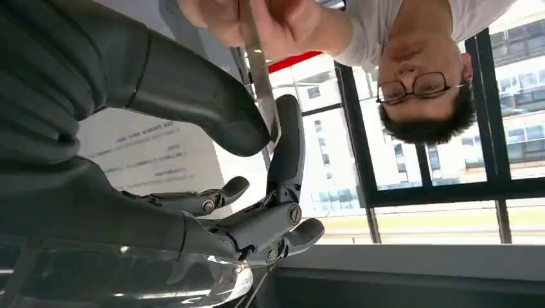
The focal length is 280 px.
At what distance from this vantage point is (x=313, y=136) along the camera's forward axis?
370.5 cm

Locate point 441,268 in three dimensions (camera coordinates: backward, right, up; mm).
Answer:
(-2697, 1645, -1104)

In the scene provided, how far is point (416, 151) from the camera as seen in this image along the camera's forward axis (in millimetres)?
3031

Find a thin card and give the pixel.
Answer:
[262, 84]

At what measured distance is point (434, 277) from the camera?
2.705 metres

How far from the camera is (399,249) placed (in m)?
2.932

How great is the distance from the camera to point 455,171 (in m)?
2.822

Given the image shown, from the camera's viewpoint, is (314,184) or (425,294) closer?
(425,294)

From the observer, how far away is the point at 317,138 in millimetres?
3683

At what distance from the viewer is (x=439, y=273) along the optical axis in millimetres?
2705

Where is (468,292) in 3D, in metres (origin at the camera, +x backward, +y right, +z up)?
(-2.477, 1.762, -1.230)

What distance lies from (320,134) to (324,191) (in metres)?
0.782

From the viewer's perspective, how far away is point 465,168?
276.7 centimetres

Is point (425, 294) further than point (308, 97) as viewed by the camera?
No

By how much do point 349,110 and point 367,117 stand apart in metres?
0.232

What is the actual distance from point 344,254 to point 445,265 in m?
1.050

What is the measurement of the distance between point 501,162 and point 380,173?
1.131m
